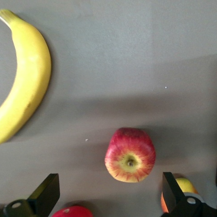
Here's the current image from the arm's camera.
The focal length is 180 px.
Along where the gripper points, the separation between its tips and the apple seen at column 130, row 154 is 0.052m.
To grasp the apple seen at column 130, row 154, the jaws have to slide right.
